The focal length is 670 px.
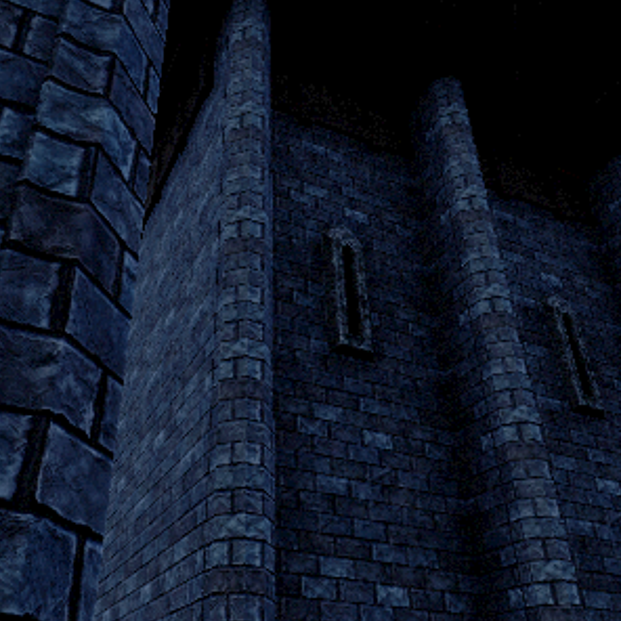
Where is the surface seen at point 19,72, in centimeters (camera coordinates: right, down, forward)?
(-76, -62, 171)

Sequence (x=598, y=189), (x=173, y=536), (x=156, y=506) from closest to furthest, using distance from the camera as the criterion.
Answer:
(x=173, y=536) < (x=156, y=506) < (x=598, y=189)

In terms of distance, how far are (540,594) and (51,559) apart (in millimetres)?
5732

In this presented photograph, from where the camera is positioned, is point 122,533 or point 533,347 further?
point 533,347

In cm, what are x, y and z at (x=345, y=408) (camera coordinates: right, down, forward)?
(31, 100, 687)

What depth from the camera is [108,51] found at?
1893mm

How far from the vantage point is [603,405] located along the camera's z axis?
878 cm

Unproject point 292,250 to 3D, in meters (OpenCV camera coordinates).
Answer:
(-0.25, -0.67, 7.67)

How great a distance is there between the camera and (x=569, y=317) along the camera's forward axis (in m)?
9.43

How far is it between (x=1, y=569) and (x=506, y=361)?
6.63 meters

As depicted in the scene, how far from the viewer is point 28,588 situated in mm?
1110

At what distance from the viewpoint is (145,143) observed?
198cm

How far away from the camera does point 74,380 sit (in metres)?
1.37

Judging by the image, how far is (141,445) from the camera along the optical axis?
7.37 m

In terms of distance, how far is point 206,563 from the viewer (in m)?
4.78

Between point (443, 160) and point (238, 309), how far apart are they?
174 inches

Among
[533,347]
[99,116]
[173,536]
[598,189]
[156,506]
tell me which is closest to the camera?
[99,116]

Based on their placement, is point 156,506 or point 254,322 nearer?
point 254,322

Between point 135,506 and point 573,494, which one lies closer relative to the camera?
point 135,506

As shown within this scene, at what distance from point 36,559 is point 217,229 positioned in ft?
18.6

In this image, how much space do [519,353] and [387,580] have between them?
276 centimetres

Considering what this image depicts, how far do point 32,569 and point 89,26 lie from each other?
4.96ft

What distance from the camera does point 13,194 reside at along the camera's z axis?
151 centimetres
